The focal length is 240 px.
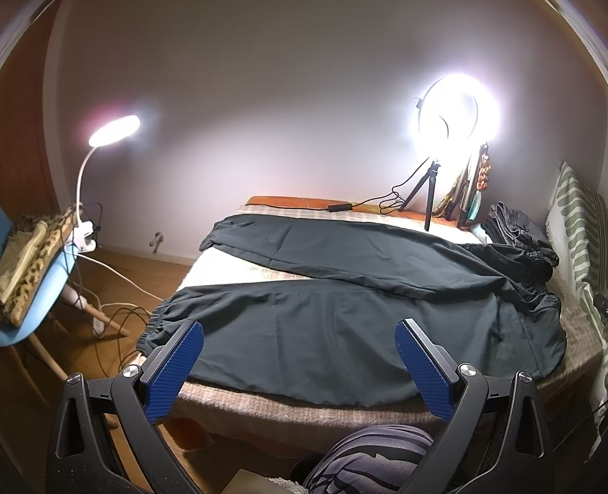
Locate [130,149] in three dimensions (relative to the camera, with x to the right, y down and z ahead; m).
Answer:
(-0.646, -0.373, 0.655)

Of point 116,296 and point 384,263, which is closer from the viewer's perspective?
point 384,263

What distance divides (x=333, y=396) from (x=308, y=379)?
0.117 feet

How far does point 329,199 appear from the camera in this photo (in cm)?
69.8

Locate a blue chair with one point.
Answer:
(51, 296)

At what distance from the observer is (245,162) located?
666mm

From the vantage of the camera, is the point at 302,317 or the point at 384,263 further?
the point at 384,263

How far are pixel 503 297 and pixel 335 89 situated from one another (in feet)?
2.084

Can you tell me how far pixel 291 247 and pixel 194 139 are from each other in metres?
0.499

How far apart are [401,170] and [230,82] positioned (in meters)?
0.550

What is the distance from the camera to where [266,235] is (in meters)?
0.497

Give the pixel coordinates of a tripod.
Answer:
(432, 180)

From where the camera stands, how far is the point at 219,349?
0.860 ft

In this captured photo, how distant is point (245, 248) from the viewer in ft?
1.479

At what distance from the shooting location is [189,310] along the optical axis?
0.309m

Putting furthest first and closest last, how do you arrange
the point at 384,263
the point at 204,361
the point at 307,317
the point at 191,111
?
the point at 191,111 → the point at 384,263 → the point at 307,317 → the point at 204,361

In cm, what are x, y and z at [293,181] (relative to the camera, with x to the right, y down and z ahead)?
(-3.1, -19.3, 68.6)

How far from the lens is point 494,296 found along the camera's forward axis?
348 millimetres

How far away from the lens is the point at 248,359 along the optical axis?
0.833 ft
